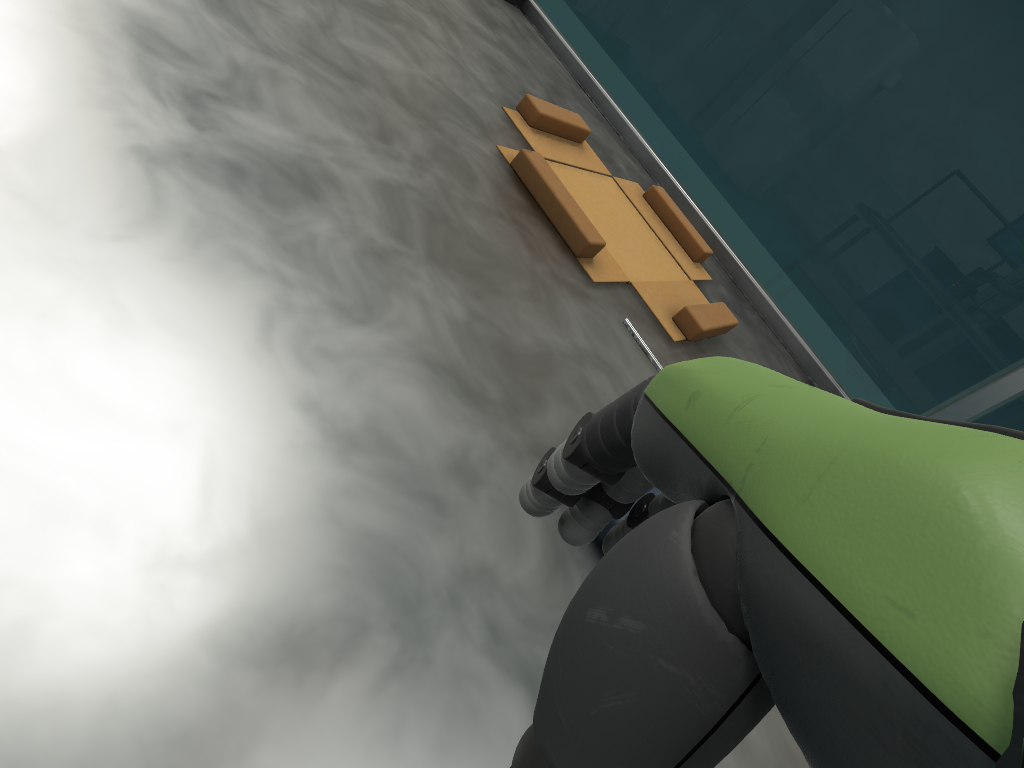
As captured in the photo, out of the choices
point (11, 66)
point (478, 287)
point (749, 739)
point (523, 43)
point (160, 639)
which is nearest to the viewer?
point (160, 639)

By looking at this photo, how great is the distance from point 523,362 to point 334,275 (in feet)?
0.421

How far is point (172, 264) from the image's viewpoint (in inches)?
10.54

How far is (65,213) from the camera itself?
0.816 feet

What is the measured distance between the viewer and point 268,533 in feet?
0.741

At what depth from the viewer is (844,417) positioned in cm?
8.3

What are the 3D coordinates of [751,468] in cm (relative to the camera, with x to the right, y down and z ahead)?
(3.2, 1.1, 8.5)

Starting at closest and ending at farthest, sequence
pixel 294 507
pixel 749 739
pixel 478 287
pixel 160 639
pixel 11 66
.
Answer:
pixel 160 639 < pixel 294 507 < pixel 11 66 < pixel 749 739 < pixel 478 287

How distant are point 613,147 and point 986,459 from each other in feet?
2.841

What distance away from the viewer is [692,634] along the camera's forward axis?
0.081 metres

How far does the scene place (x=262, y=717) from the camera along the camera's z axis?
191 mm

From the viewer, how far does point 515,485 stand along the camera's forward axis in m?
0.326

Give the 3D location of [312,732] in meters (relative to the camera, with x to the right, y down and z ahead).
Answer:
(-0.062, 0.108, 0.197)

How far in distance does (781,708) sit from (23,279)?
262 millimetres

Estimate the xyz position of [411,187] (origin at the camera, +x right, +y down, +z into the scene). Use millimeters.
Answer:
(-69, -135, 438)

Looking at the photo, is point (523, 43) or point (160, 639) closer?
point (160, 639)

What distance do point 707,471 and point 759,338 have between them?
0.735 meters

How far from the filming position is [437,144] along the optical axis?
505 mm

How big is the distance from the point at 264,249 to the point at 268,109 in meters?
0.126

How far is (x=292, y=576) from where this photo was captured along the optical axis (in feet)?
0.729

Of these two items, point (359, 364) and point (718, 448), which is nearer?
point (718, 448)

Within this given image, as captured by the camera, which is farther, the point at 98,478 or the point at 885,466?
the point at 98,478

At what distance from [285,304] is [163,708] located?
6.89 inches
